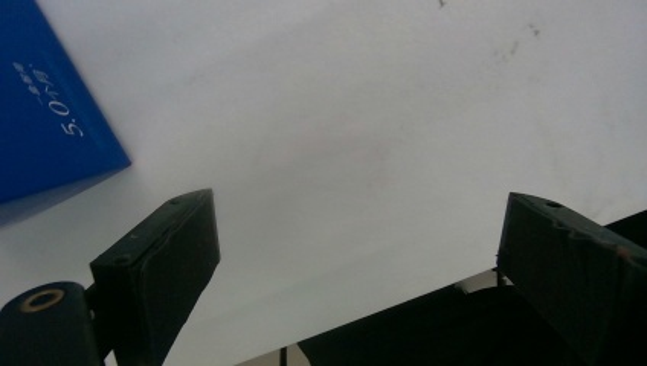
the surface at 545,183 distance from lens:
19.2 centimeters.
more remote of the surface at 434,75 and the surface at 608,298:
The surface at 434,75.
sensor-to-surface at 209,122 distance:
17.9 centimeters.
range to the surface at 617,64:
17.8 centimeters.
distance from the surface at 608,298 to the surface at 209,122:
17.3 centimeters.
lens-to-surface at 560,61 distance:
17.7 centimeters.
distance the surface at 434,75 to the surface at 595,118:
9.6 centimeters.
